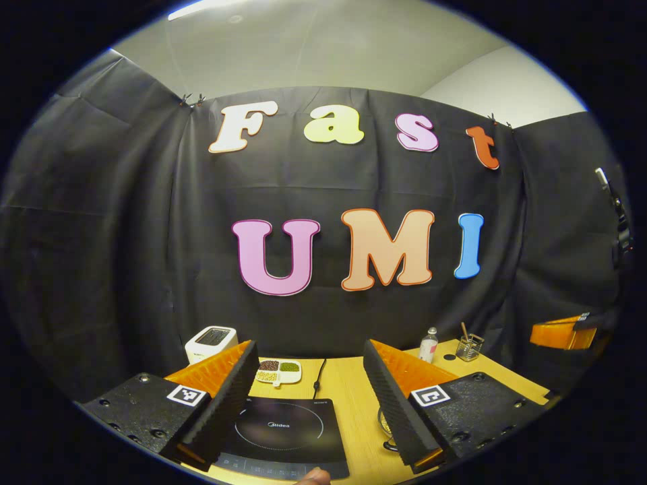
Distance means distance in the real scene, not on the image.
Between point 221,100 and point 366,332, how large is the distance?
4.227 feet

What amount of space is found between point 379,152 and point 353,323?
2.290 ft

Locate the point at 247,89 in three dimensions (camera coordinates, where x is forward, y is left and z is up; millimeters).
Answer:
(781, 372, 897)

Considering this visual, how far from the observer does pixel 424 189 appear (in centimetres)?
70.2

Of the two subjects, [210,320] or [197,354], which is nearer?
[197,354]

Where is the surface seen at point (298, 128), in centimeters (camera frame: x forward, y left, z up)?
(70.0, 8.7, 48.4)

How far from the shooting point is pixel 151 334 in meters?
0.509

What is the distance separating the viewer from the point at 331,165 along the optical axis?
69.3cm

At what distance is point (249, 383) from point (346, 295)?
2.018 feet

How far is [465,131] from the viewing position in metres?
0.715

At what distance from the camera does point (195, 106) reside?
27.97 inches

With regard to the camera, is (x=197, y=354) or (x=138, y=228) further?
(x=138, y=228)

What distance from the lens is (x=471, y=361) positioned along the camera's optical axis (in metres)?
0.535

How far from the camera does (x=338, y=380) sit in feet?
1.805

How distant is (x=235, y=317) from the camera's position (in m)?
0.698

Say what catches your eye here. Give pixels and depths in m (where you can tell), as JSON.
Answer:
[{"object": "black glass induction cooktop", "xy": [285, 437]}, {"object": "metal pot", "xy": [385, 426]}, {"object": "wooden table", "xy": [346, 397], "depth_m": 0.456}]

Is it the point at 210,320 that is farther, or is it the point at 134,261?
the point at 210,320

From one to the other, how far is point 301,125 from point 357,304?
0.765 meters
